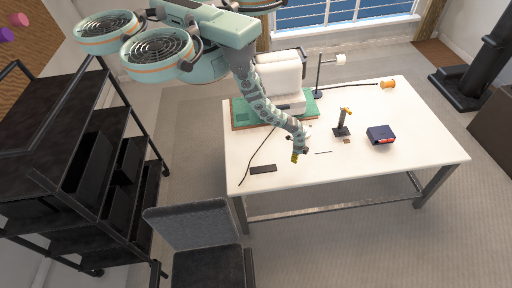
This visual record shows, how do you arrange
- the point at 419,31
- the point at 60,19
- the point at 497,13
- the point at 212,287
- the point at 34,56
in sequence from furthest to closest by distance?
1. the point at 419,31
2. the point at 497,13
3. the point at 60,19
4. the point at 34,56
5. the point at 212,287

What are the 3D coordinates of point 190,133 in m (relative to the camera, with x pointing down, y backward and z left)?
(-0.121, -2.973, 0.753)

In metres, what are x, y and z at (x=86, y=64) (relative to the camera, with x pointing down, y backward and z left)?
(-0.452, -1.470, 0.964)

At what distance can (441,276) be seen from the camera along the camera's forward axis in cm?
185.4

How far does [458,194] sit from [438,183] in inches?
23.32

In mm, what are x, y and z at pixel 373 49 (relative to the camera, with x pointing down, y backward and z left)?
(-1387, -3795, -1725)

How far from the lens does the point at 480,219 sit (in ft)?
6.852

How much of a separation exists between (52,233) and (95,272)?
0.640 metres

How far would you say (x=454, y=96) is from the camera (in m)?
2.922

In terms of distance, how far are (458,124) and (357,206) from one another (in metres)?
1.666

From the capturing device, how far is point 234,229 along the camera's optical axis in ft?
4.859

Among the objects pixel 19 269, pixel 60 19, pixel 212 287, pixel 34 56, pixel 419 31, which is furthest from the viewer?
pixel 419 31

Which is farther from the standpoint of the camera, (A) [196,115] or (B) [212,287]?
(A) [196,115]

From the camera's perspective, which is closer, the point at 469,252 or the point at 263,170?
the point at 263,170

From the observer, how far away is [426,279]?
1850 mm

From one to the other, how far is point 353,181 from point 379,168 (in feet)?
2.645

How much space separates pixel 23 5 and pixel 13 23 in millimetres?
274

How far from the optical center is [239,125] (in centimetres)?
193.4

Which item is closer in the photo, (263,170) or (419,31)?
(263,170)

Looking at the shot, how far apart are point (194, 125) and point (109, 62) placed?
66.19 inches

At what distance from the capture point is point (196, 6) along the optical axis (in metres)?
0.995

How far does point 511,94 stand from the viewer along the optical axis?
2204 mm

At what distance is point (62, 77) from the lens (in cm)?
169.0
